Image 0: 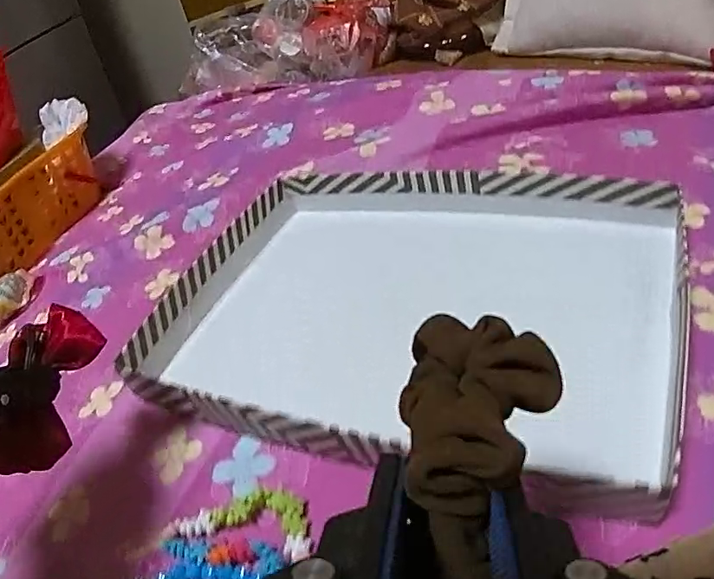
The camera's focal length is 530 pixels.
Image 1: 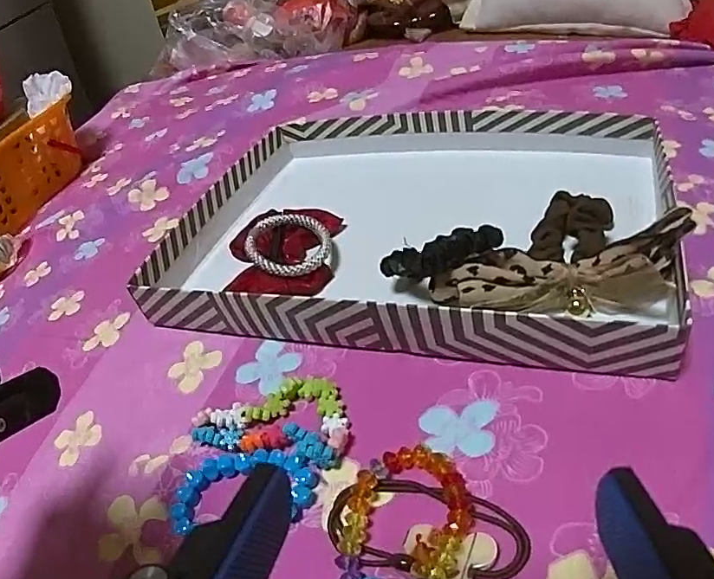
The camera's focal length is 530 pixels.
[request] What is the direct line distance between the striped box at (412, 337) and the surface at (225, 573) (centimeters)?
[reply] Close to 18.2 centimetres.
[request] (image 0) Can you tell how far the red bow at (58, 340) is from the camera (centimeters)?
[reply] Around 24.1 centimetres.
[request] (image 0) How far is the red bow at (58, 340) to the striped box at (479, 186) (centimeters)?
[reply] It's about 28.9 centimetres.
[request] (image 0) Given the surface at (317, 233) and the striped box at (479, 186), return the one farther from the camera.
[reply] The surface at (317, 233), by depth.
